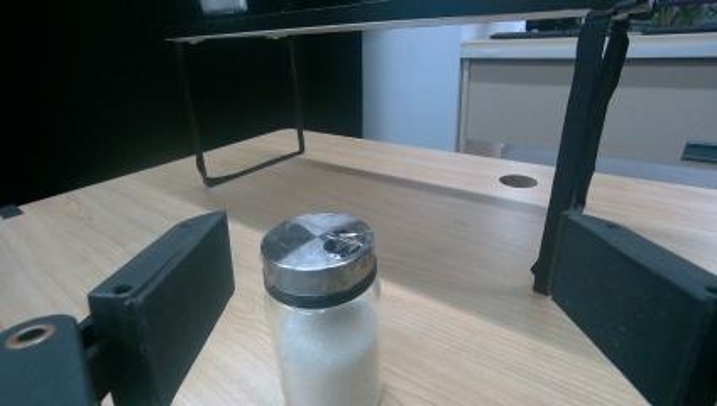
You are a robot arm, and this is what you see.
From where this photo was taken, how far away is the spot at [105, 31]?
Roughly 89.1 cm.

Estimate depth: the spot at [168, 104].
Roughly 103.7 cm.

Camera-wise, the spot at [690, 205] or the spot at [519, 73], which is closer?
The spot at [690, 205].

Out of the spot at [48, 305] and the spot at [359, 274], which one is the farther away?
The spot at [48, 305].

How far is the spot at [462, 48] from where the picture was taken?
Roughly 179.4 cm.

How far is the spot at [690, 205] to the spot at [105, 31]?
Roughly 122.5 cm.

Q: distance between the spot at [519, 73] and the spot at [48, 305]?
Roughly 180.7 cm.

